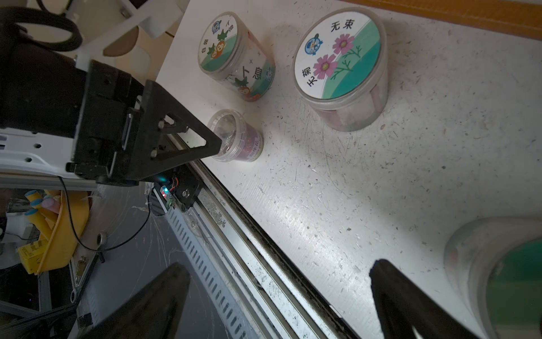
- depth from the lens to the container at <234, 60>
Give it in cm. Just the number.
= 24.9
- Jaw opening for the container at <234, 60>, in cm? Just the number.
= 8.2
